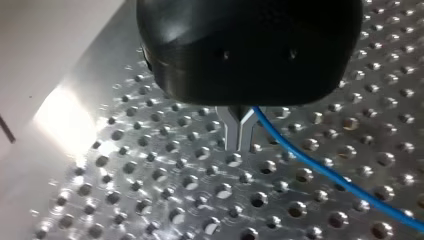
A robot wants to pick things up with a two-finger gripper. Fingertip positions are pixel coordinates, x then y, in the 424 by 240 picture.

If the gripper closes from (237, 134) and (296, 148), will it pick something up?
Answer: Yes

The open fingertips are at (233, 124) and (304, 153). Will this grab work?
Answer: Yes

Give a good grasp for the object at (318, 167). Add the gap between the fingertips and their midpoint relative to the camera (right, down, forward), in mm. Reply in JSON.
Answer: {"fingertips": [[245, 148], [406, 199]], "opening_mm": 85, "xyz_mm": [56, 23, 166]}

